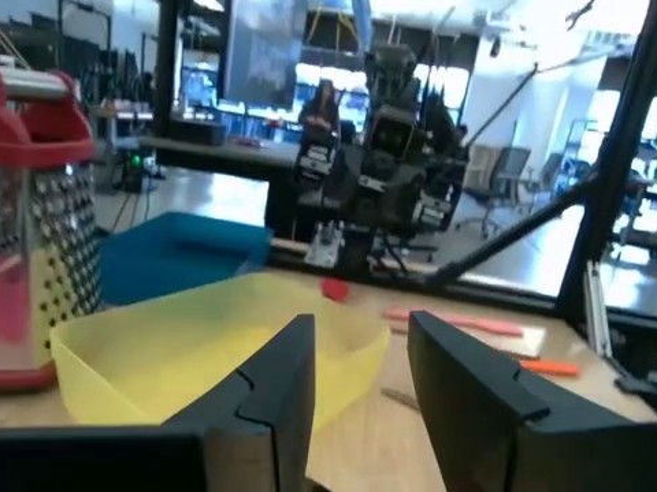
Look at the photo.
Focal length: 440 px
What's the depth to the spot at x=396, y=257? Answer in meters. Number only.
0.789
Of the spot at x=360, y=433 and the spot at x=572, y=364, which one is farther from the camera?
spot at x=572, y=364
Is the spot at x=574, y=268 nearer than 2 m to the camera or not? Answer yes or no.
Yes.
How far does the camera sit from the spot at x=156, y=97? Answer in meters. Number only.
1.106
